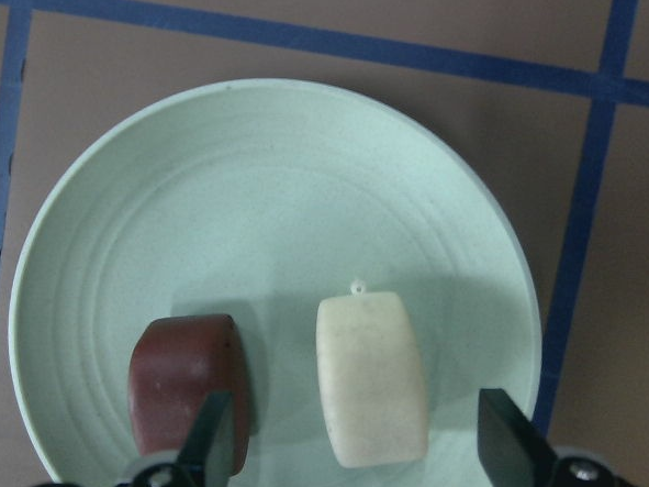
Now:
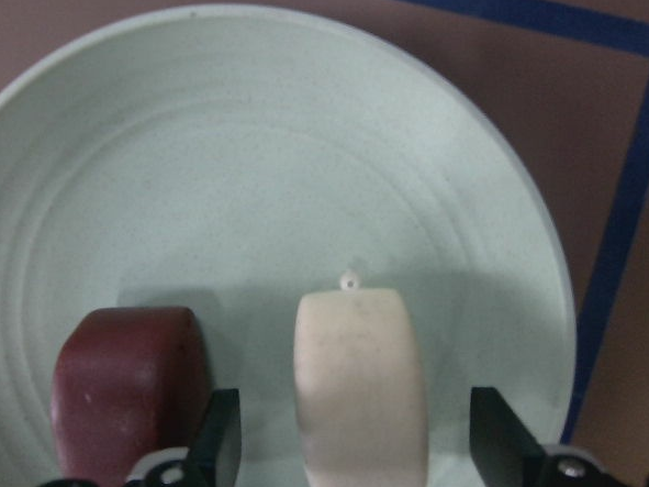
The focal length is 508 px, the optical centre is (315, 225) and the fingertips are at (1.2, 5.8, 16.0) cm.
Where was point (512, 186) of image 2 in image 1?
[481, 205]
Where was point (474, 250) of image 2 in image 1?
[458, 257]
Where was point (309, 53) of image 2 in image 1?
[316, 111]
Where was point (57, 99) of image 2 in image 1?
[124, 155]
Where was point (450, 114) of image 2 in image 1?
[429, 152]
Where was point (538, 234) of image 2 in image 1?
[505, 242]
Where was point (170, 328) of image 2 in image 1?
[217, 330]
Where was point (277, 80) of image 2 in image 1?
[293, 132]
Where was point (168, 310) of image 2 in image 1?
[213, 317]
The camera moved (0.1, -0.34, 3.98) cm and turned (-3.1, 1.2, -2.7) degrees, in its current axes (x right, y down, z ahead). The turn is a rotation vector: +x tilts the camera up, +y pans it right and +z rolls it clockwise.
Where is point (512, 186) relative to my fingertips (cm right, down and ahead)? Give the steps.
In image 1: (481, 205)
Lens distortion: small
Corrected for the turn = (481, 205) rotated by (3.1, -1.2, 2.7) degrees = (471, 185)
Parallax in x = 471 - 512 = -41 px
Pixels from centre = 471 - 315 = 156 px
Depth = (focal length · move right - pixels from centre · move ahead) / parallax = (508 · 0.1 - 156 · 3.98) / (-41) = (50.8 - 620.88) / (-41) = -570.08 / (-41) = 13.9 cm
Right of the camera = (x - centre x) · depth / focal length = (512 - 315) · 13.9 / 508 = 5.4 cm
Down from the camera = (y - centre y) · depth / focal length = (186 - 225) · 13.9 / 508 = -1.1 cm
From the fingertips = (right, down, depth) - fingertips = (5.4, -1.1, 13.9) - (1.2, 5.8, 16.0) = (4.2, -6.9, -2.1) cm
If I closed now, would that point be between the fingertips? no
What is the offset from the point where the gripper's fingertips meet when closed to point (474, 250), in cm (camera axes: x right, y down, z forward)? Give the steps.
In image 1: (458, 257)
Lens distortion: small
Corrected for the turn = (458, 257) rotated by (3.1, -1.2, 2.7) degrees = (445, 236)
Parallax in x = 445 - 474 = -29 px
Pixels from centre = 445 - 315 = 130 px
Depth = (focal length · move right - pixels from centre · move ahead) / parallax = (508 · 0.1 - 130 · 3.98) / (-29) = (50.8 - 517.4) / (-29) = -466.6 / (-29) = 16.1 cm
Right of the camera = (x - centre x) · depth / focal length = (474 - 315) · 16.1 / 508 = 5.0 cm
Down from the camera = (y - centre y) · depth / focal length = (250 - 225) · 16.1 / 508 = 0.8 cm
From the fingertips = (right, down, depth) - fingertips = (5.0, 0.8, 16.1) - (1.2, 5.8, 16.0) = (3.8, -5.0, 0.1) cm
If I closed now, would that point be between the fingertips? no
